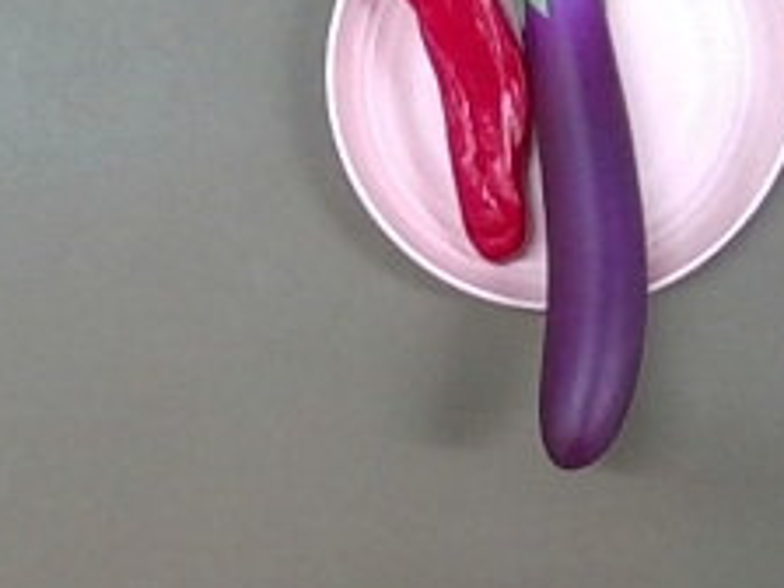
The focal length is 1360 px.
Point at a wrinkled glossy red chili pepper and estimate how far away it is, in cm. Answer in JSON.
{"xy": [474, 43], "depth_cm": 54.7}
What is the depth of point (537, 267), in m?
0.59
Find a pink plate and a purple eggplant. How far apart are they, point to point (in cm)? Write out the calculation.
Pink plate: at (705, 8), depth ≈ 57.0 cm
Purple eggplant: at (589, 173), depth ≈ 53.6 cm
Gap in the image plane ≈ 9.5 cm
Depth gap = 57.0 - 53.6 = 3.4 cm
Straight-line distance = √(gap in the image plane² + depth gap²) = √(9.5² + 3.4²) = 10.1 cm
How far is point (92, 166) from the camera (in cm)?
60.4
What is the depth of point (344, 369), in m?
0.61
